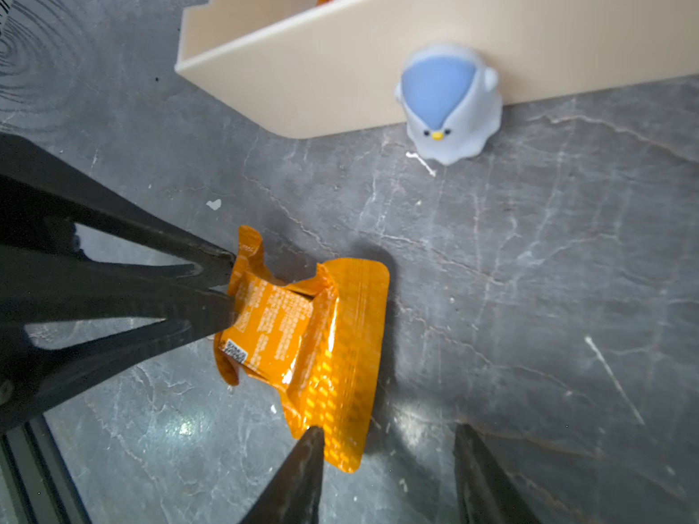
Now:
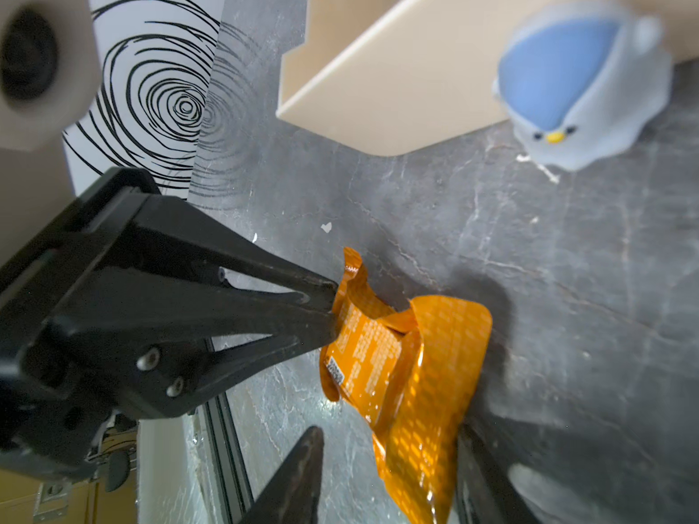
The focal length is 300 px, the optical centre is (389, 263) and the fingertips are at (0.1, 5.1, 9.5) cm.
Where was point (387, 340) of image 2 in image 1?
[297, 304]
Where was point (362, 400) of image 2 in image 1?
[272, 367]
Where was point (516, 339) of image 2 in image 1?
[405, 295]
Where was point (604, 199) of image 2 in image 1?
[463, 189]
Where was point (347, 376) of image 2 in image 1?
[252, 352]
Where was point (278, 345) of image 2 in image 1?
[164, 331]
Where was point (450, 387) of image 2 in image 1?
[362, 330]
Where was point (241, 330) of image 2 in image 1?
[120, 312]
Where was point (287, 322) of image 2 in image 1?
[180, 304]
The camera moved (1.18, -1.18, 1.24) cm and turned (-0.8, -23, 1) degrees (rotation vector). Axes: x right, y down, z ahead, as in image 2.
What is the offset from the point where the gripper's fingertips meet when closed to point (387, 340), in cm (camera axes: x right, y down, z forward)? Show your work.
Match in image 1: (297, 304)
Lens distortion: small
With the camera's turn undone = (297, 304) rotated by (0.8, 23, -1) degrees = (421, 299)
Parallax in y = 299 - 340 = -41 px
Pixels from centre = 299 - 263 = 36 px
Depth = (focal length · move down - pixels from centre · move ahead) / parallax = (300 · (-1.18) - 36 · 1.24) / (-41) = (-354 - 44.64) / (-41) = -398.64 / (-41) = 9.7 cm
Right of the camera ≈ 0.0 cm
Down from the camera ≈ 2.3 cm
Offset = (right, down, depth) - fingertips = (0.0, 2.3, 9.7) - (0.1, 5.1, 9.5) = (-0.1, -2.8, 0.2) cm
Between the fingers? no
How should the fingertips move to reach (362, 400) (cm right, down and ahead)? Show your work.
Match in image 1: (272, 367)
Lens distortion: small
With the camera's turn undone = (272, 367) rotated by (0.8, 23, -1) degrees = (400, 356)
Parallax in y = 356 - 400 = -44 px
Pixels from centre = 356 - 263 = 93 px
Depth = (focal length · move down - pixels from centre · move ahead) / parallax = (300 · (-1.18) - 93 · 1.24) / (-44) = (-354 - 115.32) / (-44) = -469.32 / (-44) = 10.7 cm
Right of the camera ≈ -1.0 cm
Down from the camera ≈ 4.5 cm
Offset = (right, down, depth) - fingertips = (-1.0, 4.5, 10.7) - (0.1, 5.1, 9.5) = (-1.1, -0.6, 1.2) cm
Between the fingers? maybe
